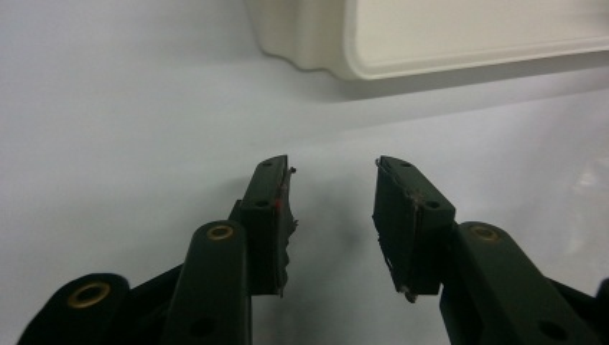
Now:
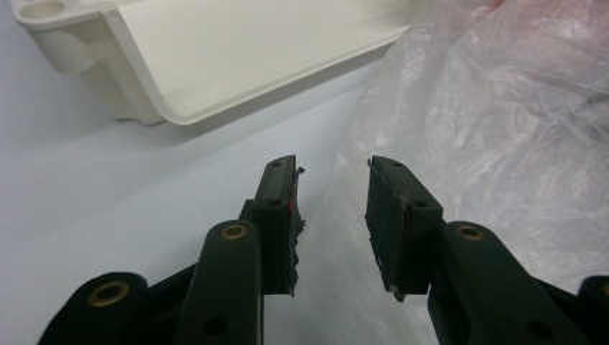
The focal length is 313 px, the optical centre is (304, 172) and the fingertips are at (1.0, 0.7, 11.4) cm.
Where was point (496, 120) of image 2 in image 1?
out of view
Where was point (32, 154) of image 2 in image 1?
[165, 67]
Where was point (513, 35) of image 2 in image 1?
out of view
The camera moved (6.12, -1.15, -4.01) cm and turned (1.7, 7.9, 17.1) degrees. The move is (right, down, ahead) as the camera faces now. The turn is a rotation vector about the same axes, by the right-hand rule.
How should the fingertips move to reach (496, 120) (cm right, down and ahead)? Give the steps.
Same point in image 1: out of view, so can't triangulate
Depth ≈ 20.9 cm
Right of the camera ≈ 12.9 cm
Down from the camera ≈ -3.6 cm
From the fingertips = (right, down, depth) - fingertips = (12.9, -3.6, 20.9) - (1.0, 0.7, 11.4) = (11.9, -4.3, 9.5) cm
Between the fingers? no
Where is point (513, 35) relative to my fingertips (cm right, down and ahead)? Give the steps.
Same point in image 1: out of view, so can't triangulate
Depth ≈ 24.3 cm
Right of the camera ≈ 16.4 cm
Down from the camera ≈ -10.8 cm
From the fingertips = (right, down, depth) - fingertips = (16.4, -10.8, 24.3) - (1.0, 0.7, 11.4) = (15.4, -11.5, 12.9) cm
Between the fingers? no
